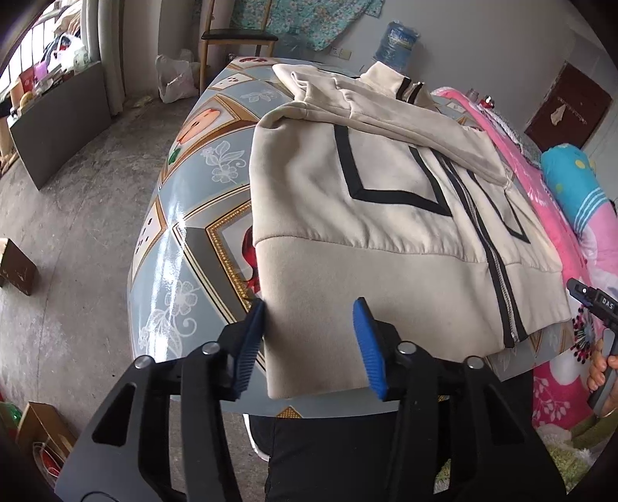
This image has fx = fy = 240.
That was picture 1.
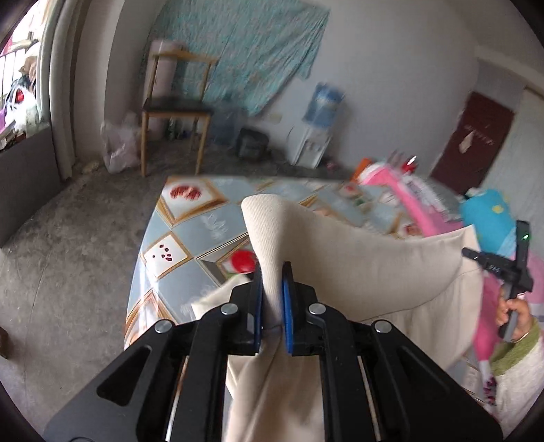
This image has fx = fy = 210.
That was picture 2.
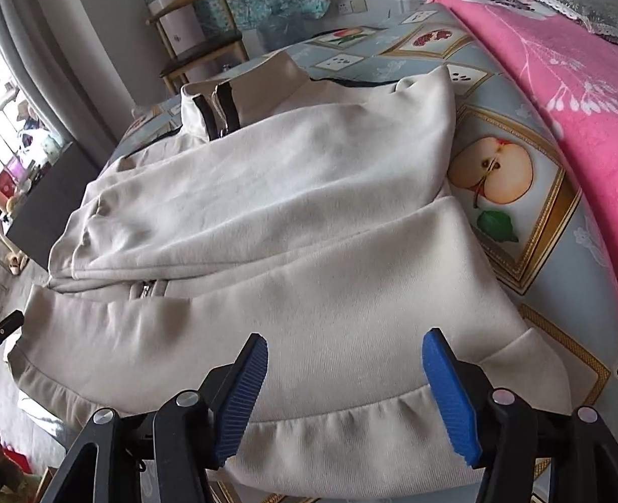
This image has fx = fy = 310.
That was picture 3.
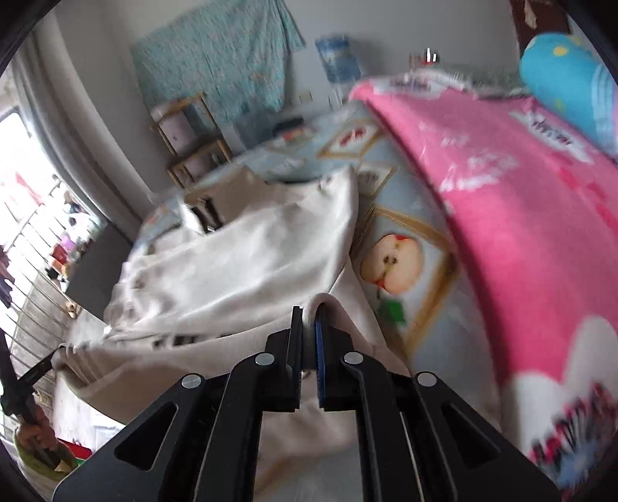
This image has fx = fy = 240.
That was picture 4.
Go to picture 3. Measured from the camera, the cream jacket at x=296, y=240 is 187 mm away.
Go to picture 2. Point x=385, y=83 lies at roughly 1694 mm from the camera.
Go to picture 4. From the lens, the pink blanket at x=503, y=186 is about 207 mm away.
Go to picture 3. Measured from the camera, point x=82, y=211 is 327 mm away.
